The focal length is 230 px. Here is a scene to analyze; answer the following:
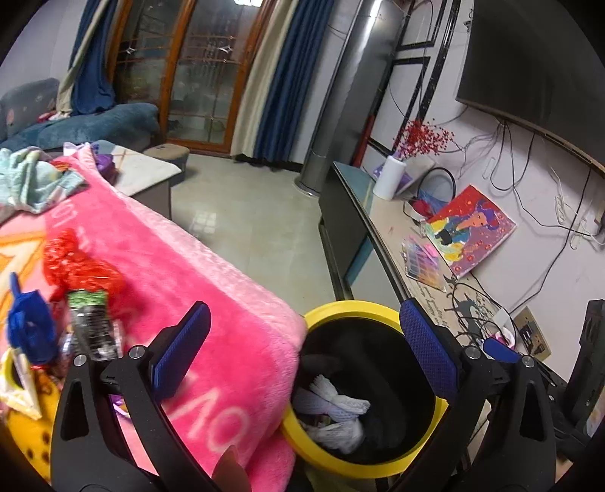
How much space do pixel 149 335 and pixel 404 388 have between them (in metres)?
0.407

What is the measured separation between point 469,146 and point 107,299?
119.5 centimetres

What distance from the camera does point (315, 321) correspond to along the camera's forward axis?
1.030 feet

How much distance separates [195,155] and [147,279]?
2141 millimetres

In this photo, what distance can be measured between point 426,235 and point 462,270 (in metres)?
0.223

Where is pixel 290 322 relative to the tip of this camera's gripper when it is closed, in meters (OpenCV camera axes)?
(-0.012, 0.053, 0.110)

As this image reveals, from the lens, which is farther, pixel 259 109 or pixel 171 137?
pixel 171 137

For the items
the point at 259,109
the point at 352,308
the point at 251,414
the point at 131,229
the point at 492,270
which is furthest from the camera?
the point at 259,109

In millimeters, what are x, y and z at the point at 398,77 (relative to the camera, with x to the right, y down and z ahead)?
(739, -1258, 1353)

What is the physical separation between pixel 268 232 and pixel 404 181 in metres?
0.803

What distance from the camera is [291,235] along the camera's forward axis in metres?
1.378

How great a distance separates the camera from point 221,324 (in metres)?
0.212

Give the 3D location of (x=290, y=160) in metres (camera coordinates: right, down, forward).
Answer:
(-0.114, -0.765, 2.128)

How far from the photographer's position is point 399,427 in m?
0.290

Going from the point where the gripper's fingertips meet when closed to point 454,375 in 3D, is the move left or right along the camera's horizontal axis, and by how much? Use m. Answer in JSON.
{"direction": "right", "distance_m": 0.052}

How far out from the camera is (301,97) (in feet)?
5.573

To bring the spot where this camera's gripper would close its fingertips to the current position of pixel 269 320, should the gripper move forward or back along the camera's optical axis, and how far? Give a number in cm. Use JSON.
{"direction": "forward", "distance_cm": 10.3}

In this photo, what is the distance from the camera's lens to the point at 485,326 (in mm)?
498

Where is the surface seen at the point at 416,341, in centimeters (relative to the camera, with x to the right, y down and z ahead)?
(5.1, 4.5, 8.9)

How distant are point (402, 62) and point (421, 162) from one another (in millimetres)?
1018

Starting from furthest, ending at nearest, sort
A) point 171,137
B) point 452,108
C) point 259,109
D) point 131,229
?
point 171,137, point 259,109, point 452,108, point 131,229

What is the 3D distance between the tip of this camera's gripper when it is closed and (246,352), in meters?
0.108

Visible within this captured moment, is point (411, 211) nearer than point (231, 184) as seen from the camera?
Yes

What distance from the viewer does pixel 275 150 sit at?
76.16 inches

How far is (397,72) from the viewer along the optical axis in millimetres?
1368

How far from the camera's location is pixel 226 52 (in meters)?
1.604

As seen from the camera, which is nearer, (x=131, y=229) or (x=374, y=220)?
(x=131, y=229)
